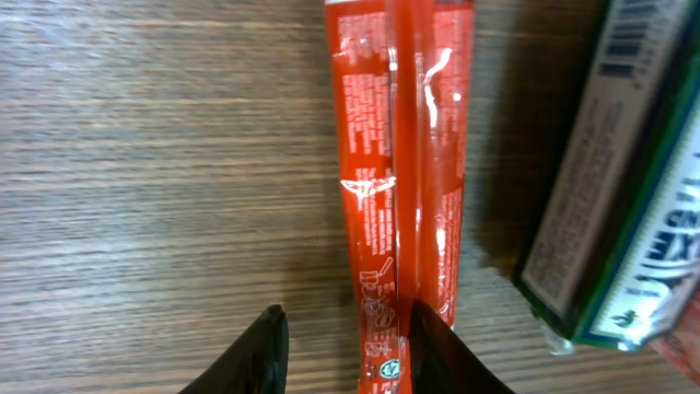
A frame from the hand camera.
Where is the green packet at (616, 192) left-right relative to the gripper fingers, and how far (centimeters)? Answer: 5.8 cm to the right
